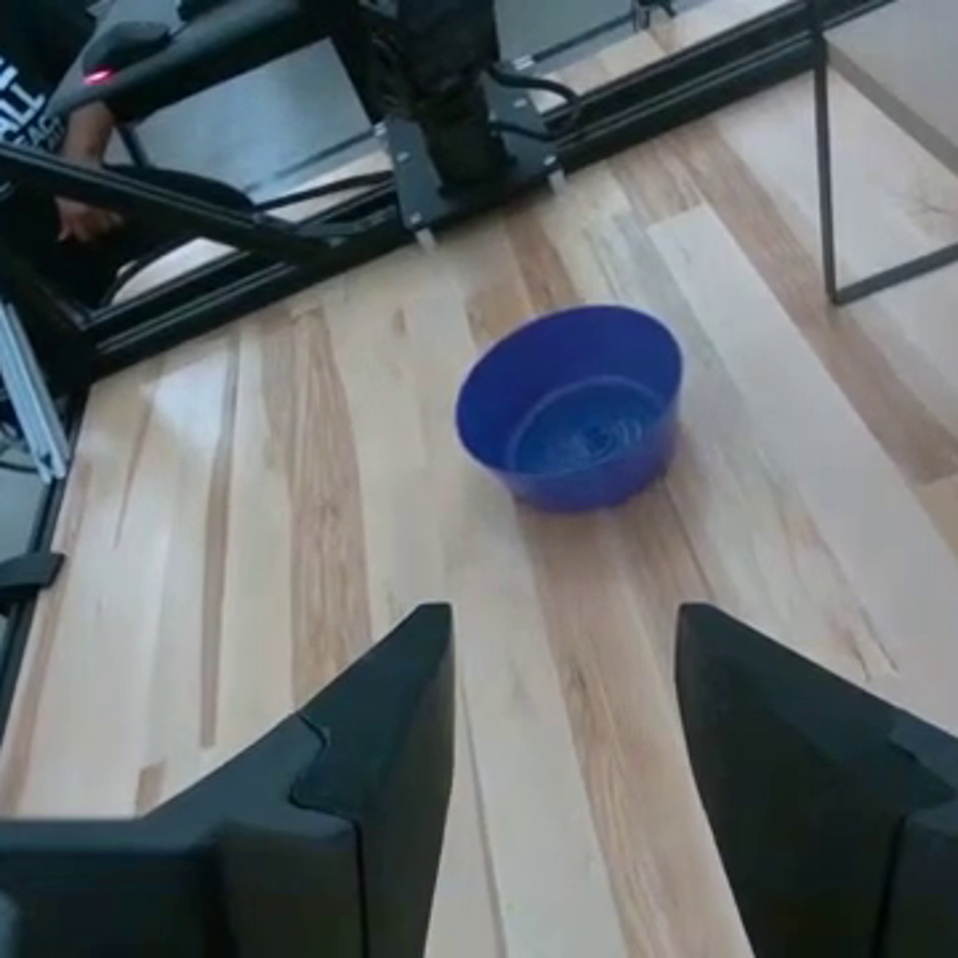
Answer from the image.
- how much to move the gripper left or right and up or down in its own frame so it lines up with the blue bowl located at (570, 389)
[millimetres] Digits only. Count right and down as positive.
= (+39, +67)
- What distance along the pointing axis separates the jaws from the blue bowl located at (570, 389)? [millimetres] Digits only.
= 383
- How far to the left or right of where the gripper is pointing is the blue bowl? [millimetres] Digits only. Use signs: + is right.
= +39
